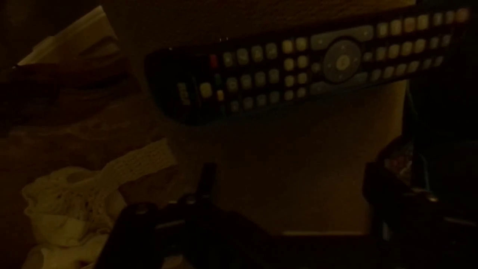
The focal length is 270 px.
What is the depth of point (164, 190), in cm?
41.9
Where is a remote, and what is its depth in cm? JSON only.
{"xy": [239, 77], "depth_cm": 15.7}
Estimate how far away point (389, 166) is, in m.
0.269
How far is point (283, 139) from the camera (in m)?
0.229
